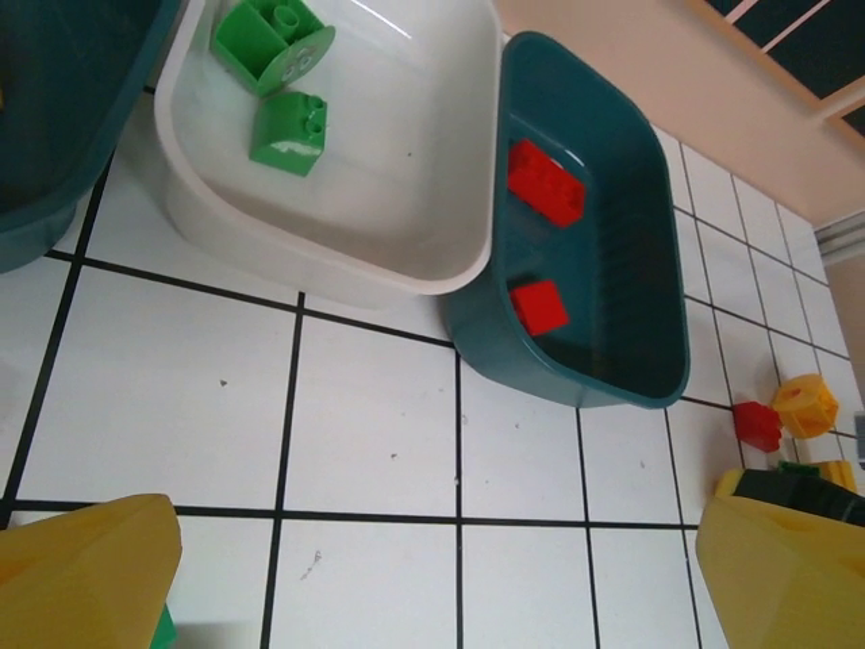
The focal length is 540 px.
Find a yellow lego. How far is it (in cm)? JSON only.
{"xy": [806, 406], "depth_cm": 47.9}
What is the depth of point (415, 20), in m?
0.366
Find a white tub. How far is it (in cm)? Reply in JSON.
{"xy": [388, 222], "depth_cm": 32.4}
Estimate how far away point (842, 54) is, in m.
0.481
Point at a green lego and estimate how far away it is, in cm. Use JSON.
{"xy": [292, 118], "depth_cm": 27.3}
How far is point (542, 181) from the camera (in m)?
0.380
